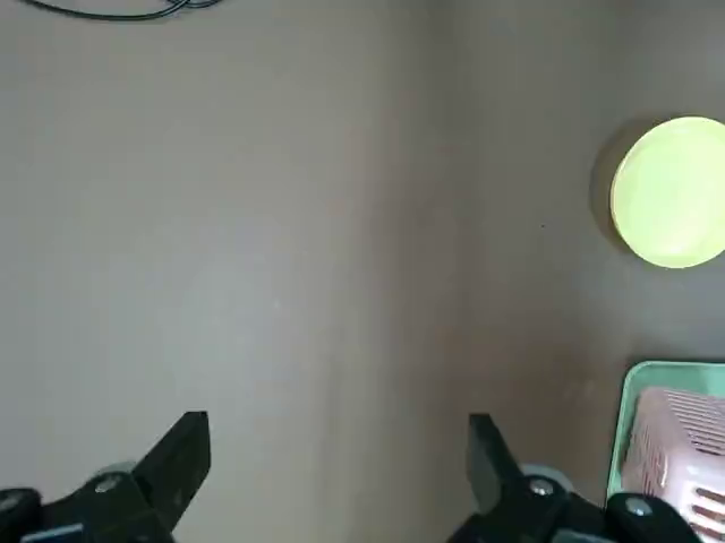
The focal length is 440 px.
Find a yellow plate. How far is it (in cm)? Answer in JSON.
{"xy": [668, 186], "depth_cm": 55.6}
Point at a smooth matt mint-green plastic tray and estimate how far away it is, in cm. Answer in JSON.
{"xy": [704, 378], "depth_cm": 60.1}
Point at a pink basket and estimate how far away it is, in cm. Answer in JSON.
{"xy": [675, 455], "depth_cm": 45.9}
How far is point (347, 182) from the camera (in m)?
0.536
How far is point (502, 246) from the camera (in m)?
0.559
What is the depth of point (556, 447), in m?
0.604
